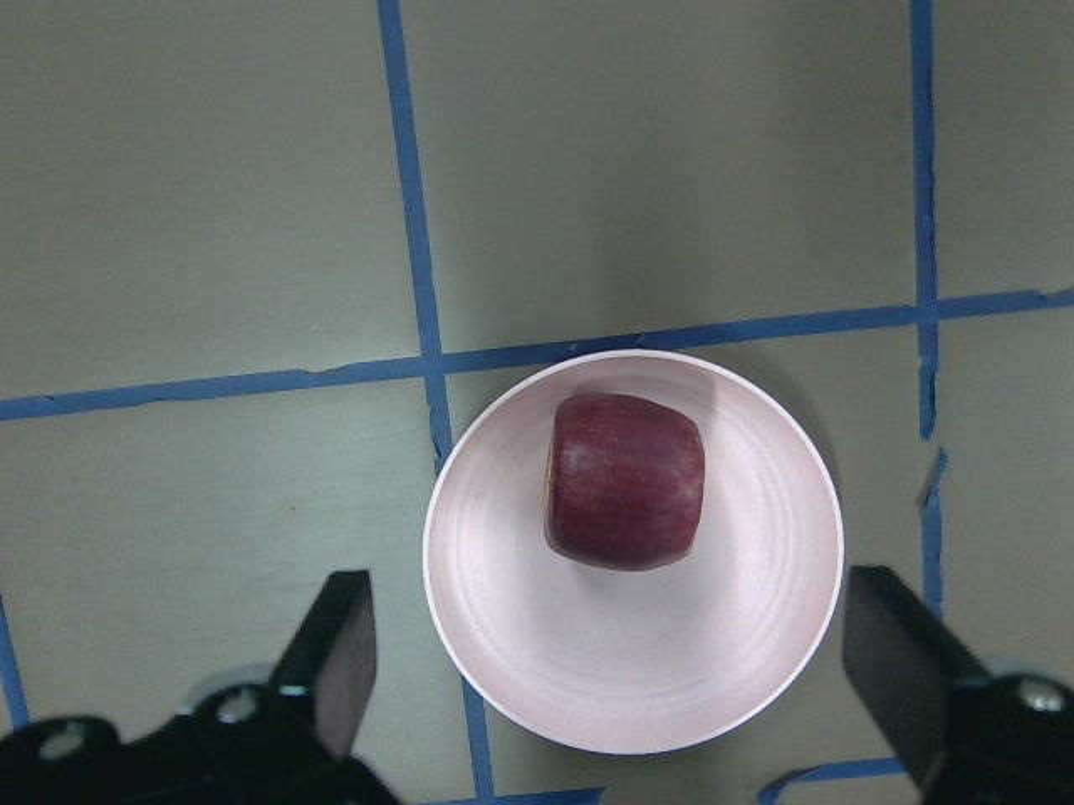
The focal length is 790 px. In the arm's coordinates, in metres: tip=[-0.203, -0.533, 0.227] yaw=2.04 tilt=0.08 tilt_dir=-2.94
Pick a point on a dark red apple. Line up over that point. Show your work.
Dark red apple: at (628, 453)
Spot straight below the gripper: (580, 444)
Gap right in the image ≈ 0.018 m
Gap up in the image ≈ -0.004 m
Image right, in the arm's axes = (cos(yaw), sin(yaw)) = (cos(2.04), sin(2.04)) = (-0.452, 0.892)
Image up, in the arm's axes = (-sin(yaw), cos(yaw)) = (-0.892, -0.452)
Move = gap right × image right + gap up × image up = 0.018 × (-0.452, 0.892) + (-0.004) × (-0.892, -0.452) = (-0.005, 0.018) m
New position = tip + move = (-0.203, -0.533) + (-0.005, 0.018) = (-0.208, -0.515) m
Distance to move = √((-0.005)² + 0.018²) = 0.019 m
Lined up to begin with (within 0.02 m)? 0.019 < 0.02, so yes
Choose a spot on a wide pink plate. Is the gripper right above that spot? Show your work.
Wide pink plate: at (609, 661)
Spot straight below the gripper: (580, 444)
Gap right in the image ≈ 0.016 m
Gap up in the image ≈ -0.126 m
Image right, in the arm's axes = (cos(yaw), sin(yaw)) = (cos(2.04), sin(2.04)) = (-0.452, 0.892)
Image up, in the arm's axes = (-sin(yaw), cos(yaw)) = (-0.892, -0.452)
Move = gap right × image right + gap up × image up = 0.016 × (-0.452, 0.892) + (-0.126) × (-0.892, -0.452) = (0.105, 0.071) m
New position = tip + move = (-0.203, -0.533) + (0.105, 0.071) = (-0.098, -0.462) m
Distance to move = √(0.105² + 0.071²) = 0.127 m
Lined up (within 0.02 m)? 0.127 ≥ 0.02, so no
